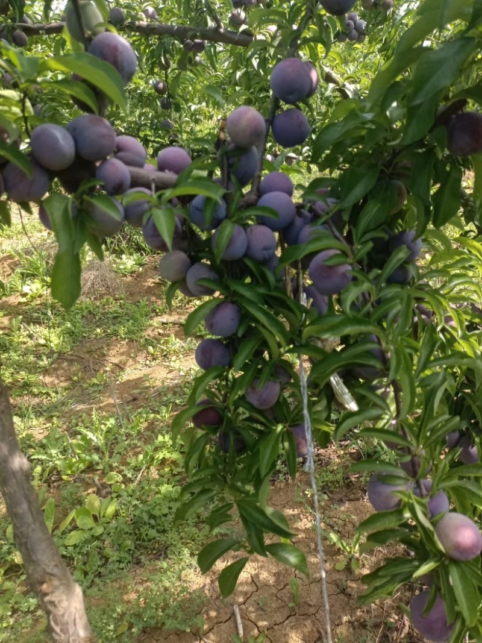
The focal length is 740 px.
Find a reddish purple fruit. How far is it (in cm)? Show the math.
Position in the image: (115, 53)
Endpoints: (96, 36), (135, 73)
Apparent size = sqrt((135 - 96)^2 + (73 - 36)^2) = 54 px
True size ≈ 5.6 cm
Distance = focal length * true size / apparent size = 740 * 5.6 / 54 = 76.7 cm
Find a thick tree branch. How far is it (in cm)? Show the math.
Position in the image: (158, 31)
Endpoints: (15, 26), (252, 37)
Apparent size = sqrt((252 - 15)^2 + (37 - 26)^2) = 237 px
True size ≈ 50.2 cm
Distance = focal length * true size / apparent size = 740 * 50.2 / 237 = 156.7 cm
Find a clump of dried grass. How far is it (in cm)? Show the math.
Position in the image: (100, 281)
Endpoints: (82, 270), (123, 293)
Apparent size = sqrt((123 - 82)^2 + (293 - 270)^2) = 47 px
True size ≈ 20.0 cm
Distance = focal length * true size / apparent size = 740 * 20.0 / 47 = 314.9 cm
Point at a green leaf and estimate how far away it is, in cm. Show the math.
Position in the image: (92, 74)
Endpoints: (47, 58), (125, 91)
Apparent size = sqrt((125 - 47)^2 + (91 - 58)^2) = 85 px
True size ≈ 7.9 cm
Distance = focal length * true size / apparent size = 740 * 7.9 / 85 = 68.8 cm
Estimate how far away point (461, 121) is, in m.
0.757
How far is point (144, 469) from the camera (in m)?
1.978
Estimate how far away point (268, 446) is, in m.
0.877
